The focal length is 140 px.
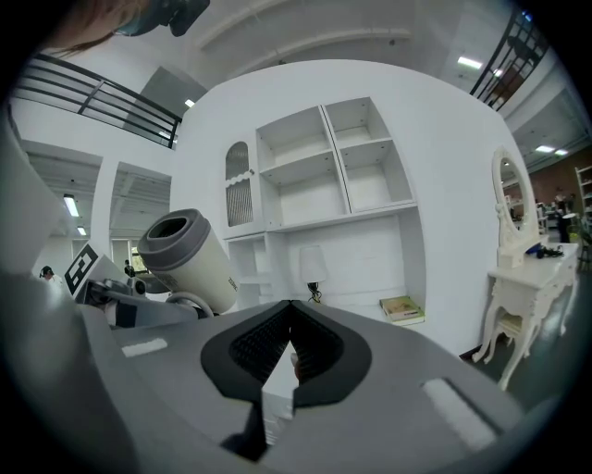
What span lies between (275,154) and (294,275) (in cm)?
86.4

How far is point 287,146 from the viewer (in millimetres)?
906

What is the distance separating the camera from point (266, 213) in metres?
0.710

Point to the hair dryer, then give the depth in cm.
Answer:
(190, 259), 10.0 cm

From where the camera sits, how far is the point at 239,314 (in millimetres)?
76

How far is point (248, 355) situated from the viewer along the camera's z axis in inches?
2.20

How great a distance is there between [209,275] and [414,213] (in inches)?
28.18

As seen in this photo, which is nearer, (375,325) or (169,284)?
(375,325)

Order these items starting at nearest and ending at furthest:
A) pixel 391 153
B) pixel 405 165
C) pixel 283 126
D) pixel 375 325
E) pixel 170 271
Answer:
pixel 375 325 < pixel 170 271 < pixel 405 165 < pixel 391 153 < pixel 283 126

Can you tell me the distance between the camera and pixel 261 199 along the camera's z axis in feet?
2.233

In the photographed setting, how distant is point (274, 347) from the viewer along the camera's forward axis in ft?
0.254

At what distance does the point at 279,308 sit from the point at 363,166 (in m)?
0.894

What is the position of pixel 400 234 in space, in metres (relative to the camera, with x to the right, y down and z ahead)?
(0.587, -0.001, 0.666)

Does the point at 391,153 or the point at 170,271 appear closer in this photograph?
the point at 170,271

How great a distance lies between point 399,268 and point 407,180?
0.486 m

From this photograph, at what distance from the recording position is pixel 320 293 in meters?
0.819

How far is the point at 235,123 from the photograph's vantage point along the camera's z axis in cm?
110.7

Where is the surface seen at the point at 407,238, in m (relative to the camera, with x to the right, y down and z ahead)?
(0.569, 0.018, 0.595)
